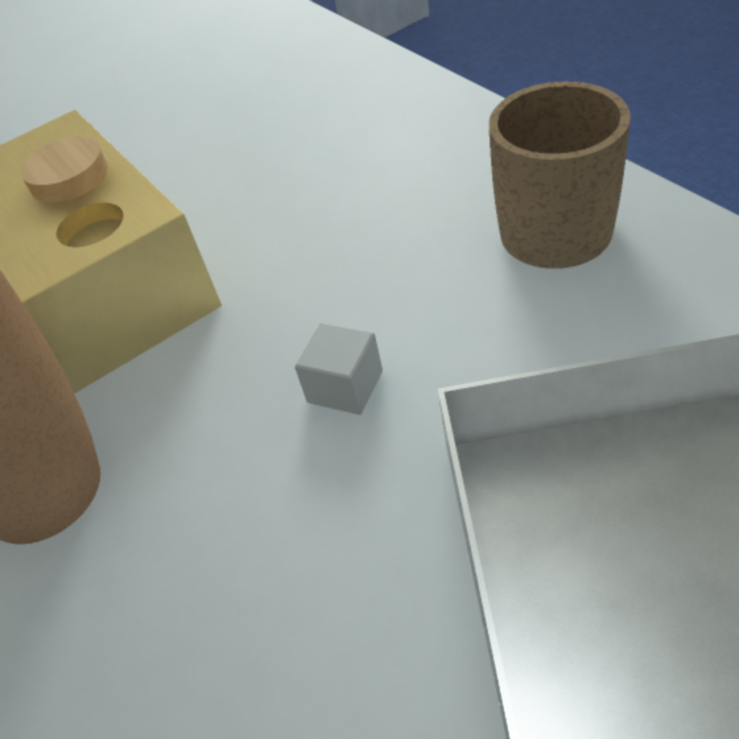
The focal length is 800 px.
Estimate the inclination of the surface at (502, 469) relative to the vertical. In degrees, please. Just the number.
90
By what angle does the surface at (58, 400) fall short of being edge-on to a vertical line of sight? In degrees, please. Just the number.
4
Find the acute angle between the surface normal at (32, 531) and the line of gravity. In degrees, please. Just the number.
77
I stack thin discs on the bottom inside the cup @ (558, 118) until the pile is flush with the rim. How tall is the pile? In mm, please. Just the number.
61
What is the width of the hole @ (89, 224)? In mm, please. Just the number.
34
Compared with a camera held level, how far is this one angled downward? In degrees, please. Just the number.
48
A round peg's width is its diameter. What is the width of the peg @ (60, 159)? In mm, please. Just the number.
42
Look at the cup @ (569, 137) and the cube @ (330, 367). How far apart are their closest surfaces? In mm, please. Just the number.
96
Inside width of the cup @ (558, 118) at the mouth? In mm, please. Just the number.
56
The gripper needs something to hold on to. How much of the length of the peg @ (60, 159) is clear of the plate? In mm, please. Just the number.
11
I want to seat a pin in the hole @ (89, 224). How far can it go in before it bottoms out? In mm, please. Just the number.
11
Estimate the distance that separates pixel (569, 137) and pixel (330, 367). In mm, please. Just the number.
180
